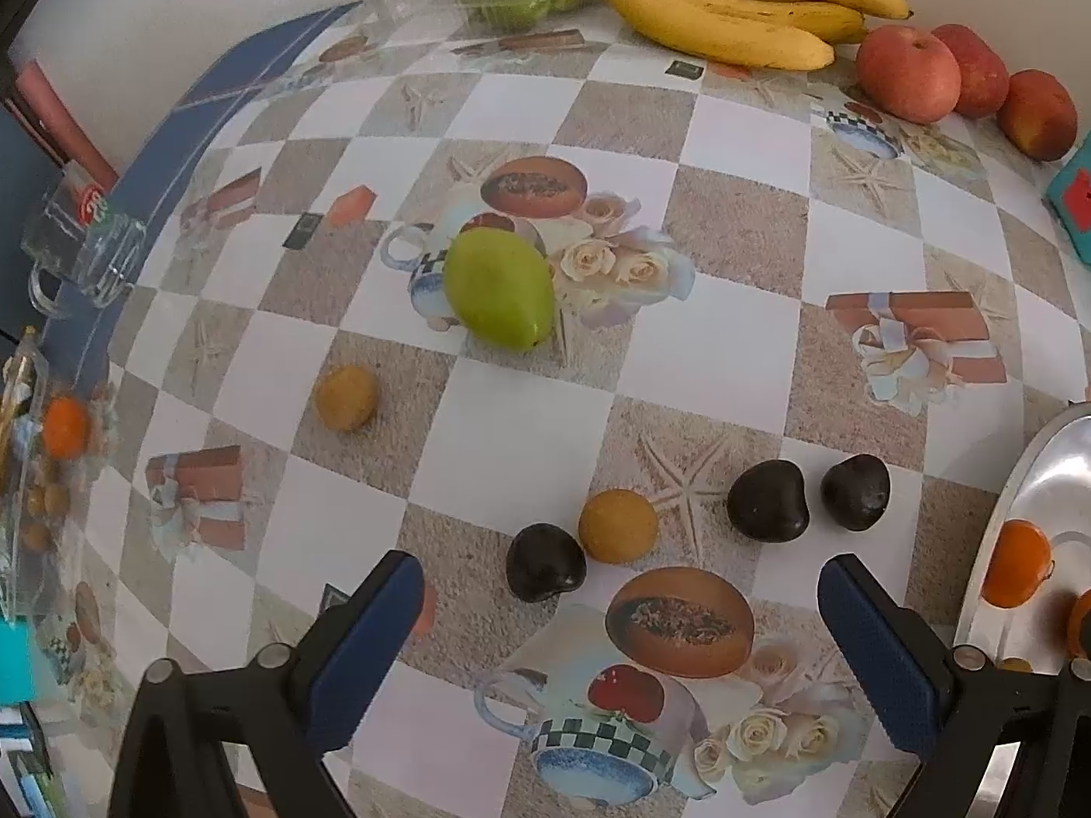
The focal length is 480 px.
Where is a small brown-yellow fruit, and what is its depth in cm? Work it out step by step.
Location: (619, 521)
Opposite edges: (578, 526), (657, 526)
Size in pixels = 657 − 578 = 79 px
Physical size ≈ 2.5 cm
Depth = focal length × physical size / size in pixels = 480 × 2.5 / 79 = 15.2 cm
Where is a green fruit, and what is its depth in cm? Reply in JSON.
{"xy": [498, 283], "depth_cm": 15.8}
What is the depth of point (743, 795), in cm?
13.3
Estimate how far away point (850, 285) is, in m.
0.19
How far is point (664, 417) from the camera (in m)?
0.18
